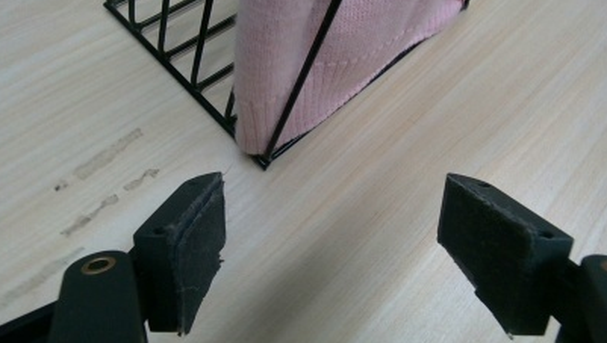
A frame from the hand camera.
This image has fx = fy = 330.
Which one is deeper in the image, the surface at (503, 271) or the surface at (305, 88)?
The surface at (305, 88).

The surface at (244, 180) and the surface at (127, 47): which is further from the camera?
The surface at (127, 47).

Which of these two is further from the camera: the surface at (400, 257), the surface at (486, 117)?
The surface at (486, 117).

